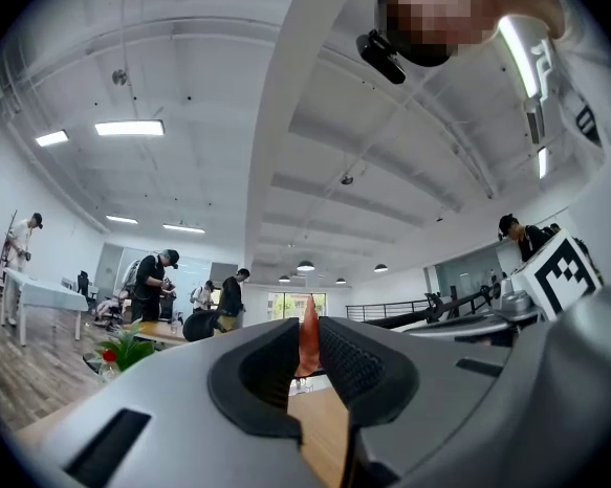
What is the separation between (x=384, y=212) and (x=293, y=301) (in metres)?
5.69

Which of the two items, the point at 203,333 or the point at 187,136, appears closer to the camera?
the point at 203,333

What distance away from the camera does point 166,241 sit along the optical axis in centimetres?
438.8

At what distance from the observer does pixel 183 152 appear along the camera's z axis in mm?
2414

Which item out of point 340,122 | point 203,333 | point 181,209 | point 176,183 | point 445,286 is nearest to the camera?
point 203,333

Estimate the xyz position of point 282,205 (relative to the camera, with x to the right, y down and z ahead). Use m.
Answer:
(-0.639, -1.060, 4.283)

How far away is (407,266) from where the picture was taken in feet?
18.86

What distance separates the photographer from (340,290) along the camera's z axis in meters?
7.85

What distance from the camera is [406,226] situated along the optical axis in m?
5.33

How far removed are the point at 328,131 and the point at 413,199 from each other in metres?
3.20

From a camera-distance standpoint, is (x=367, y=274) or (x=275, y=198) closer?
(x=275, y=198)

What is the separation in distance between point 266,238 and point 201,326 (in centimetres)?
535.8

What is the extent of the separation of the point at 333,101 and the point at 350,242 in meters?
5.12

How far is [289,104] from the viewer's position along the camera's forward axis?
2.412 ft

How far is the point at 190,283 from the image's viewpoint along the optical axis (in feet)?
14.46

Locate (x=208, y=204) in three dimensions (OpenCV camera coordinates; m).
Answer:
(-2.789, -1.121, 4.064)

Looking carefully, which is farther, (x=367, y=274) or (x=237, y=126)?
(x=367, y=274)

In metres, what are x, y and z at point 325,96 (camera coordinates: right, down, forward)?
(0.275, -2.079, 1.740)

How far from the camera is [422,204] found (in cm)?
409.6

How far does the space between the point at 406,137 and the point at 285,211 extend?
3.42m

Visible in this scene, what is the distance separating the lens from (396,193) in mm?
3730

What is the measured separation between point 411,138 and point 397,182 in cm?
127.6

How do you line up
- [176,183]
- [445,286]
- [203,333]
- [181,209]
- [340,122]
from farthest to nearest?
[445,286] → [181,209] → [176,183] → [340,122] → [203,333]
